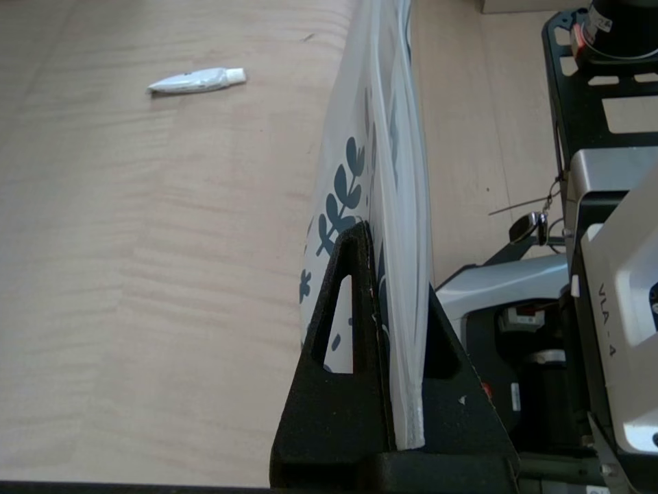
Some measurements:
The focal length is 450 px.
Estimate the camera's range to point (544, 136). 122.7 cm.
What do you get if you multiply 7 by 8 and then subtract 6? Multiplying 7 by 8 and subtracting 6 gives 50.
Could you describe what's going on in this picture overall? A black gripper is holding a whitish, flat, flexible item with a dark leafy print beside a pale wood-look table. A small white tube lies on the table, and robot equipment with black, white and silver parts is visible on the right.
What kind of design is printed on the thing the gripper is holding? Dark blue-grey leaves and plant shapes
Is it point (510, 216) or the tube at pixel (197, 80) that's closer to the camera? The tube at pixel (197, 80).
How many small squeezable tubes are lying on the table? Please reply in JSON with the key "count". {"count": 1}
